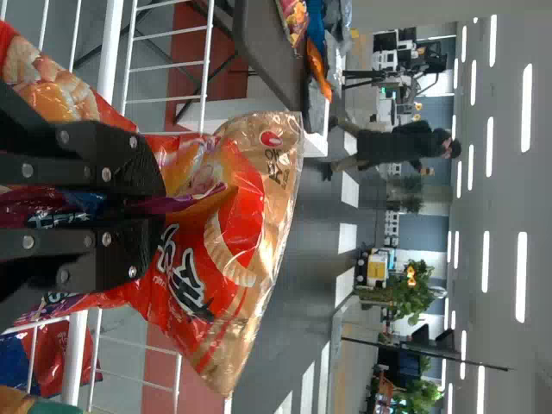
Input: For point <185, 73> and point <301, 275>, which is farther from the camera?
Output: point <301, 275>
Input: Check whether point <67, 38> lies at a greater depth than point <291, 297>. Answer yes or no.
Output: no
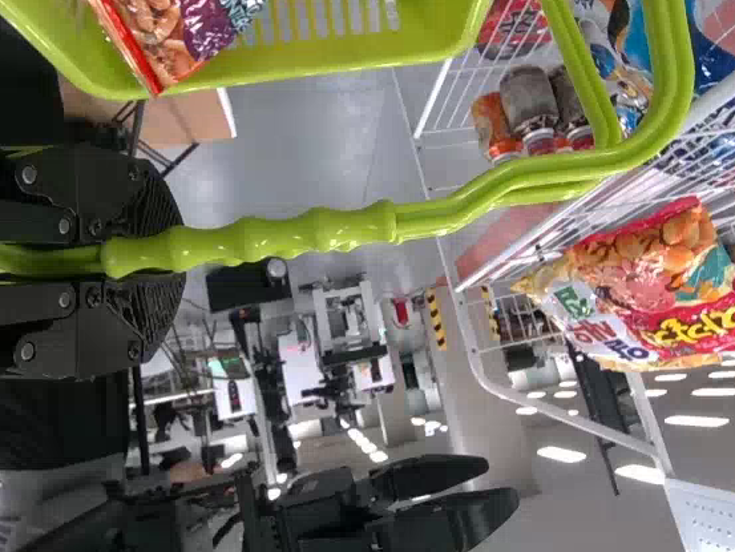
Input: For point <641, 269> and point <310, 141>, which is farther from the camera?
Output: point <310, 141>
Input: Check whether point <372, 508> lies at a greater depth than point <344, 162>. Answer yes or no.
Output: no
